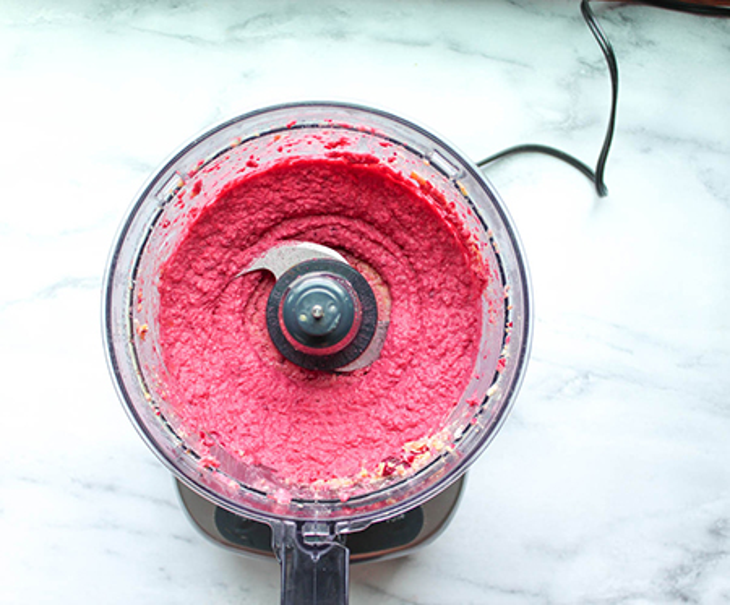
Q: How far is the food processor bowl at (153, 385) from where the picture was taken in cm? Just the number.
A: 54.5
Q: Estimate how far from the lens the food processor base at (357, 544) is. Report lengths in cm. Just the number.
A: 56.3
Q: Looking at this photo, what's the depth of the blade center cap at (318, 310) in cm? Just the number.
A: 53.5
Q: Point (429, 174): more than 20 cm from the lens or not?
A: Yep
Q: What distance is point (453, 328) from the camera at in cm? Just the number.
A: 57.2
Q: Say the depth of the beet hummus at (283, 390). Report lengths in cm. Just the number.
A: 57.7
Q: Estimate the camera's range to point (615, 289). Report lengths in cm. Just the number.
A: 62.3
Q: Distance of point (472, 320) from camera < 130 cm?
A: Yep
